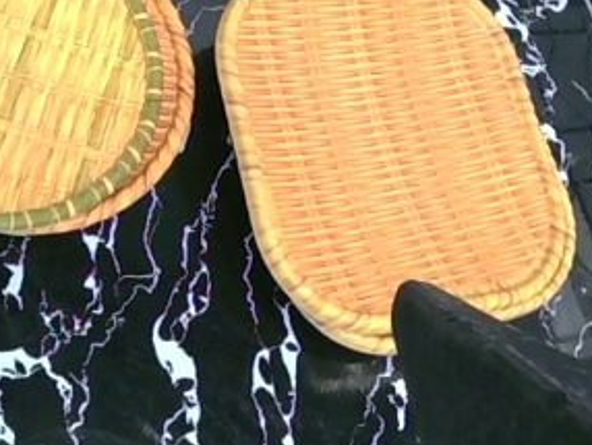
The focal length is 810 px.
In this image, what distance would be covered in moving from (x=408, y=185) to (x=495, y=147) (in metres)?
0.07

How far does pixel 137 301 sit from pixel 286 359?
0.08 m

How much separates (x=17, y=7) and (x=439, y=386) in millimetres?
325

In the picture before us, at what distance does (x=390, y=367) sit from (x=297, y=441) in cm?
6.9

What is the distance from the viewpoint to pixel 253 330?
41.5 cm

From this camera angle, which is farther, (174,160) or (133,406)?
(174,160)

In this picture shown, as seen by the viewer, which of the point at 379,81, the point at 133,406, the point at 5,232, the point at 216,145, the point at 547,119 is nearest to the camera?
the point at 5,232

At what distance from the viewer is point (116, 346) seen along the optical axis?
380 mm

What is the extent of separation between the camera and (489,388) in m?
0.11

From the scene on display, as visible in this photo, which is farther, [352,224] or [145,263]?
[352,224]

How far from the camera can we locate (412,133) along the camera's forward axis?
47.0cm

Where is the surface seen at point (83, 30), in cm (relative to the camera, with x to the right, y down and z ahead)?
(-10.7, -9.7, 39.5)

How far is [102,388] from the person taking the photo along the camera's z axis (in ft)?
1.22

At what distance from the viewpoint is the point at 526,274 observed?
0.46 meters

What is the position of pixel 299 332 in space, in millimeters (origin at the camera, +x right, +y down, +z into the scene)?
(1, 57, 426)

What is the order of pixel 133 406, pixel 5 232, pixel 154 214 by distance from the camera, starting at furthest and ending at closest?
pixel 154 214 > pixel 133 406 > pixel 5 232

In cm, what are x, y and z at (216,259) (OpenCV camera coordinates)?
(-4.2, 1.9, 41.7)

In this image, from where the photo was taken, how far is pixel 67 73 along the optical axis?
38.5 centimetres

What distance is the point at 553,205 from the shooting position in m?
0.48

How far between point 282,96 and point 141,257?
0.367 feet

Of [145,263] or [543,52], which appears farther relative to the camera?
[543,52]

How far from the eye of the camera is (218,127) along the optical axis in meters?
0.44

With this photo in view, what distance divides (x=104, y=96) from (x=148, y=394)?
14.6 cm
